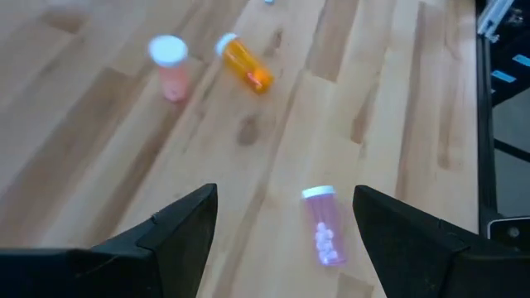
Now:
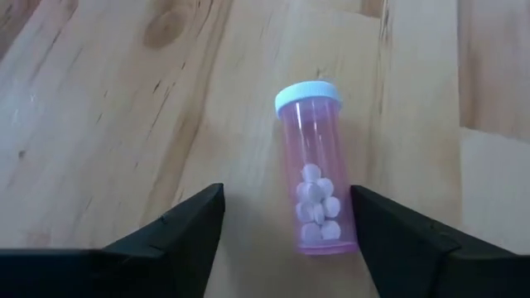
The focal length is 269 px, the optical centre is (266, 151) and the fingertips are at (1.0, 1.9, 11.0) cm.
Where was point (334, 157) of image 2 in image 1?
[333, 220]
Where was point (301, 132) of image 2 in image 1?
[319, 211]
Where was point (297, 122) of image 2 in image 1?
[315, 205]
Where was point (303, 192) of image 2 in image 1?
[319, 237]
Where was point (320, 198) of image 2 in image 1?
[327, 239]
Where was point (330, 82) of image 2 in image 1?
[331, 184]
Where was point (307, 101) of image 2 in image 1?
[319, 196]
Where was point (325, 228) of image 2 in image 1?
[330, 254]
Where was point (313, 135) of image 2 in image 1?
[323, 210]
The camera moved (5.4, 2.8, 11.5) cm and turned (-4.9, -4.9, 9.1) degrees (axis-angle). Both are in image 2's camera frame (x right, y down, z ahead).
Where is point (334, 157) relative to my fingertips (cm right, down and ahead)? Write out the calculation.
In image 1: (333, 220)
Lens distortion: small
Corrected for the turn = (333, 220) rotated by (4.9, 4.9, -9.1) degrees = (365, 184)
Shift in x = 365 - 334 = 31 px
Pixels from centre = 365 - 266 = 99 px
Depth = (focal length · move right - pixels from centre · move ahead) / shift = (269 · 5.4 - 99 · 11.5) / 31 = (1452.6 - 1138.5) / 31 = 314.1 / 31 = 10.1 cm
Right of the camera = (x - centre x) · depth / focal length = (334 - 266) · 10.1 / 269 = 2.6 cm
Down from the camera = (y - centre y) · depth / focal length = (157 - 151) · 10.1 / 269 = 0.2 cm
Offset = (right, down, depth) - fingertips = (2.6, 0.2, 10.1) - (1.0, 1.9, 11.0) = (1.6, -1.7, -0.9) cm
Between the fingers? no
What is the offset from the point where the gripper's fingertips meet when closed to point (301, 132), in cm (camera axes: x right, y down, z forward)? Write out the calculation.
In image 1: (319, 211)
Lens distortion: small
Corrected for the turn = (319, 211) rotated by (4.9, 4.9, -9.1) degrees = (350, 177)
Shift in x = 350 - 301 = 49 px
Pixels from centre = 350 - 266 = 84 px
Depth = (focal length · move right - pixels from centre · move ahead) / shift = (269 · 5.4 - 84 · 11.5) / 49 = (1452.6 - 966) / 49 = 486.6 / 49 = 9.9 cm
Right of the camera = (x - centre x) · depth / focal length = (301 - 266) · 9.9 / 269 = 1.3 cm
Down from the camera = (y - centre y) · depth / focal length = (132 - 151) · 9.9 / 269 = -0.7 cm
Offset = (right, down, depth) - fingertips = (1.3, -0.7, 9.9) - (1.0, 1.9, 11.0) = (0.3, -2.6, -1.1) cm
Between the fingers? no
